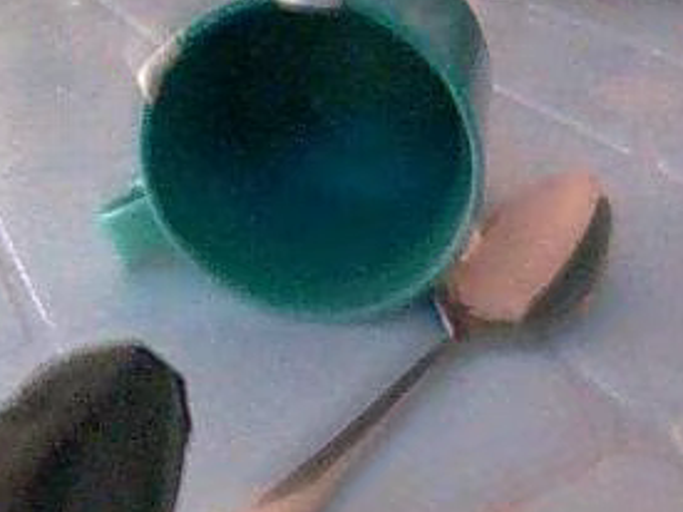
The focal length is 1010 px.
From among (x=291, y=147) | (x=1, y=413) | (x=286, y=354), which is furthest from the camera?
(x=291, y=147)

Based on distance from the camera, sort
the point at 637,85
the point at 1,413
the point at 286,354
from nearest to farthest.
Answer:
1. the point at 1,413
2. the point at 286,354
3. the point at 637,85

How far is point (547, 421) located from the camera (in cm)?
21.7

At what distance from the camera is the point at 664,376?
9.13 inches

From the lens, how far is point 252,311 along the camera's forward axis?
0.26 meters

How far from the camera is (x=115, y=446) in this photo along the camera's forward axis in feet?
0.27

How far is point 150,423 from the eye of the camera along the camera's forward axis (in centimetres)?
9.3

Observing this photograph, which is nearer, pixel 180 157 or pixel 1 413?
pixel 1 413

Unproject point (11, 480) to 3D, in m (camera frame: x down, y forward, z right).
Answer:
(0.016, 0.072, -0.023)

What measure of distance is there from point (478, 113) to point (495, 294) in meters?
0.04

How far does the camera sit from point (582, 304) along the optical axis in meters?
0.26

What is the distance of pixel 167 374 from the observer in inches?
3.88

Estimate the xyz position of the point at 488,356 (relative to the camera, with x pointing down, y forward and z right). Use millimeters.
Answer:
(24, 240, 35)

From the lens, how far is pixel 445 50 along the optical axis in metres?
0.23

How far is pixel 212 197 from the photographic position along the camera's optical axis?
26.1 centimetres

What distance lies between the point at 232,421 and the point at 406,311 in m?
0.06

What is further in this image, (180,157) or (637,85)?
(637,85)

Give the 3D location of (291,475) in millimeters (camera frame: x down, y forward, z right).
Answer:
(44, 201, -10)

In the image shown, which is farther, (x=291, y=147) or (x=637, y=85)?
(x=637, y=85)

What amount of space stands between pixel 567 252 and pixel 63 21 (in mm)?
376

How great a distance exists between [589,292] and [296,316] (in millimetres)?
80

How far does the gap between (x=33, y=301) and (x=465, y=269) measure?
11.3cm

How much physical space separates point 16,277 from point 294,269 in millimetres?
79
